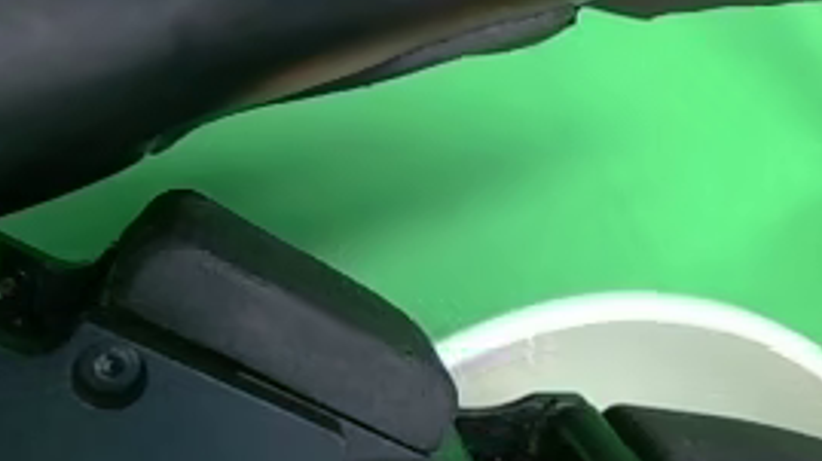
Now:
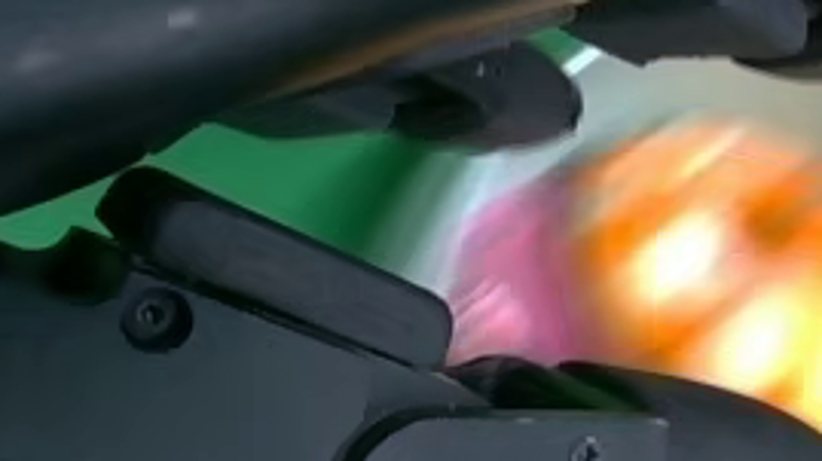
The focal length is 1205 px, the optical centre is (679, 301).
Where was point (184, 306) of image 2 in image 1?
on the gripper
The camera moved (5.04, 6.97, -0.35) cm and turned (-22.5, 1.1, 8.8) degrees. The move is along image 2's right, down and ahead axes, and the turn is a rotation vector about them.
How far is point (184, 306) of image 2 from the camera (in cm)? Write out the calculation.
Same point in image 1: it moves with the camera, so can't triangulate
Estimated depth ≈ 8.9 cm
